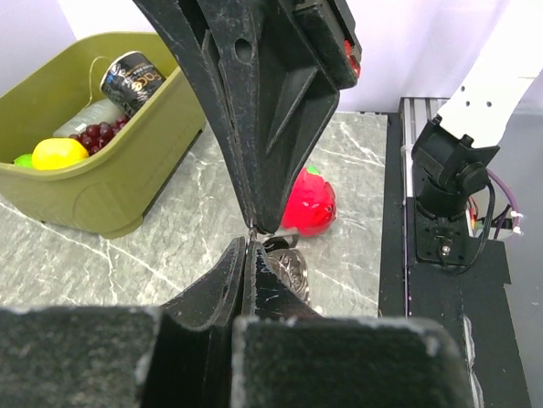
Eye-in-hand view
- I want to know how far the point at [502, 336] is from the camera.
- 41.1 centimetres
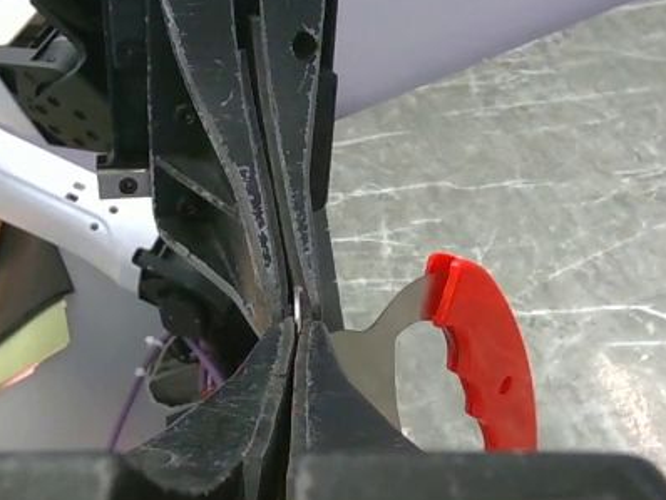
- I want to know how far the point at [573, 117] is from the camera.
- 60.2 centimetres
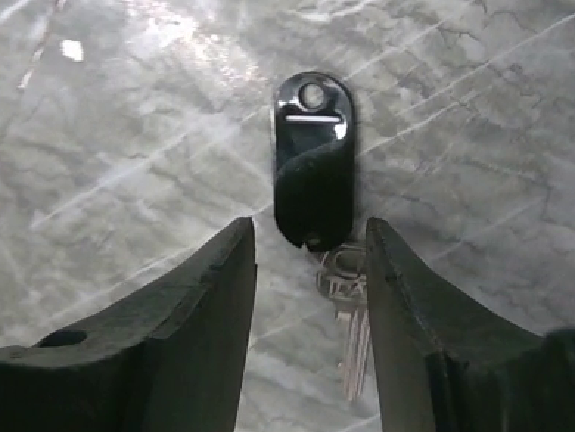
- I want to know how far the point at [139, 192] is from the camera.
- 17.3 centimetres
